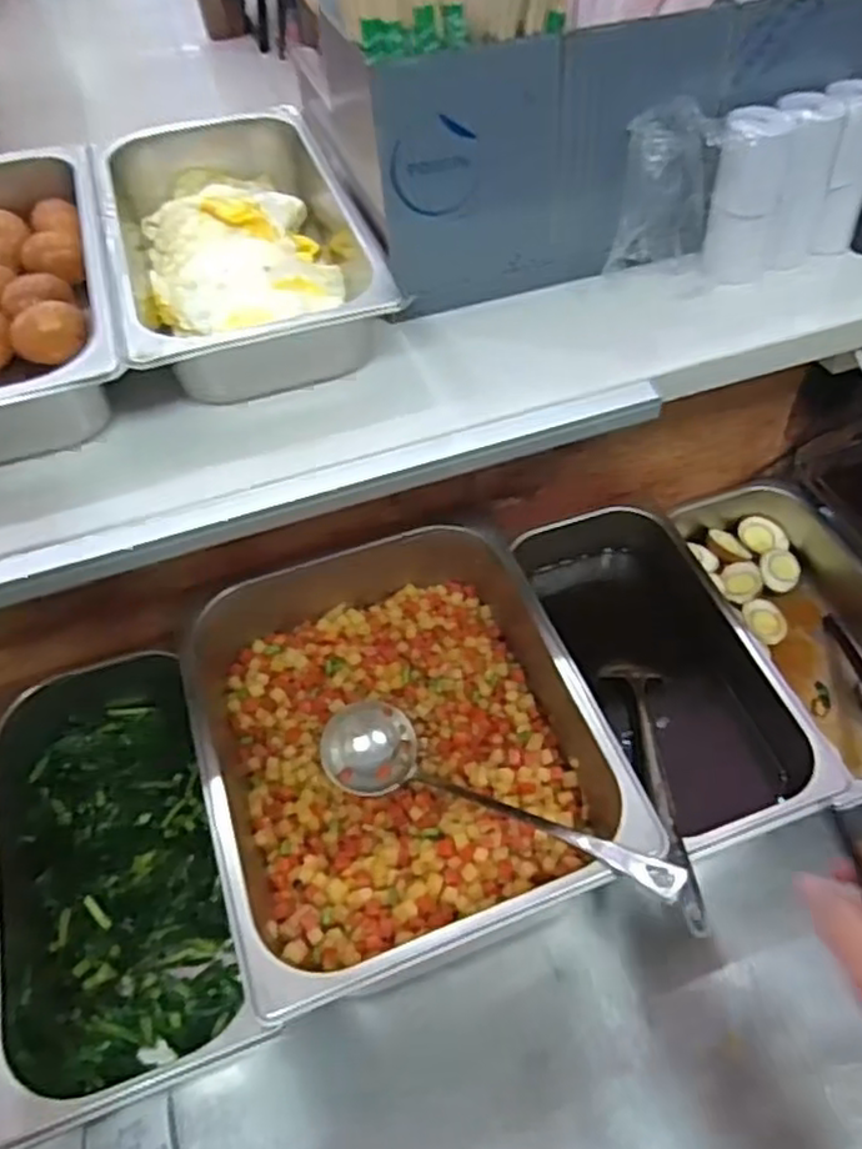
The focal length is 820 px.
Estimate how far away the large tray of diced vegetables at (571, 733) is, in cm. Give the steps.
Edge pixels: (234, 945), (641, 782)
Physical size: about 34.1 cm
Apparent size = sqrt((641 - 234)^2 + (945 - 782)^2) = 438 px
Depth = focal length * physical size / apparent size = 820 * 34.1 / 438 = 63.8 cm
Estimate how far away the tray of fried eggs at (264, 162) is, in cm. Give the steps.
Edge pixels: (221, 116), (278, 393)
Physical size: about 21.0 cm
Apparent size = sqrt((278 - 221)^2 + (393 - 116)^2) = 283 px
Depth = focal length * physical size / apparent size = 820 * 21.0 / 283 = 60.8 cm
